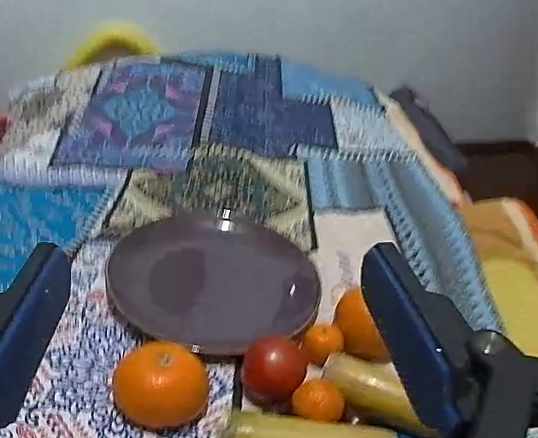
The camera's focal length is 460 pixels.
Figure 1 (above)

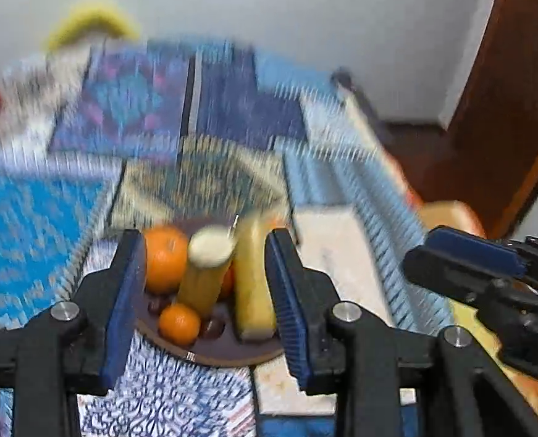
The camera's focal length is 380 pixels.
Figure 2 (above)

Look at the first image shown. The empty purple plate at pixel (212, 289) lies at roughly 17 in from the camera.
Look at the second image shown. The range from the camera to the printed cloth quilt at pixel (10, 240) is 13 in.
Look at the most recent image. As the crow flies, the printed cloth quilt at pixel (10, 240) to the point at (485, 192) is 91 in.
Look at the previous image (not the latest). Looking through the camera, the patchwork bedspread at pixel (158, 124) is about 26 in away.
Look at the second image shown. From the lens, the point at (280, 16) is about 57 in away.
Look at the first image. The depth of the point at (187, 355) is 12 in.
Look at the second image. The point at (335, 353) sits 3 in from the camera.
